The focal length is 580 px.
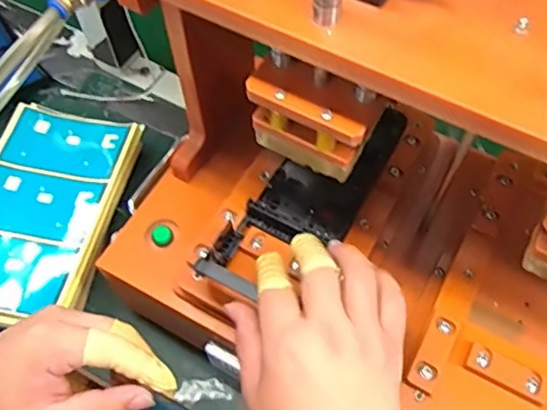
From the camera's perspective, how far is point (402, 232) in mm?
489

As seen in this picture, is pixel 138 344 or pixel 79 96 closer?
pixel 138 344

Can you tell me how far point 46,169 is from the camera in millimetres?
626

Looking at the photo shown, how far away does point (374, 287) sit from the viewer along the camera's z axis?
350 millimetres

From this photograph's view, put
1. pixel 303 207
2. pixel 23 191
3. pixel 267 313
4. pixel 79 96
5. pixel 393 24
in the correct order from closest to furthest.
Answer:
pixel 393 24 → pixel 267 313 → pixel 303 207 → pixel 23 191 → pixel 79 96

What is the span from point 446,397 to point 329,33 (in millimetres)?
259

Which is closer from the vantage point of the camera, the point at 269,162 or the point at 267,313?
the point at 267,313

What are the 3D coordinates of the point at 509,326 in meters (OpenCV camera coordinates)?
(0.172, 0.088, 0.421)

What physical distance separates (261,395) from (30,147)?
432 mm

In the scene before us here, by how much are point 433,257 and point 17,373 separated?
320 mm

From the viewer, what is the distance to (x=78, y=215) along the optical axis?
58.7cm

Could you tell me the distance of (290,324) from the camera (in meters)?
0.33

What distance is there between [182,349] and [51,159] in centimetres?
25.1

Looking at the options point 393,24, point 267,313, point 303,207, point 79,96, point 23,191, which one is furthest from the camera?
point 79,96

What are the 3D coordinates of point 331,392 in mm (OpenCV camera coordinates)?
(32, 101, 319)

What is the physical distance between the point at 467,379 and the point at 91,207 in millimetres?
393

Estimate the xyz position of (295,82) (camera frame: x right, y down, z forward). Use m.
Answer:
(0.013, -0.074, 0.344)

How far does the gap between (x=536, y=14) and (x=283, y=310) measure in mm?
211

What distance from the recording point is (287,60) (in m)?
0.34

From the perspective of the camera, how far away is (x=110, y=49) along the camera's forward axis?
26.91 inches

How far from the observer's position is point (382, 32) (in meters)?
0.29

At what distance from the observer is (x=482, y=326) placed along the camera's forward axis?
41.8 cm

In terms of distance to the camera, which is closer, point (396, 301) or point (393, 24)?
point (393, 24)
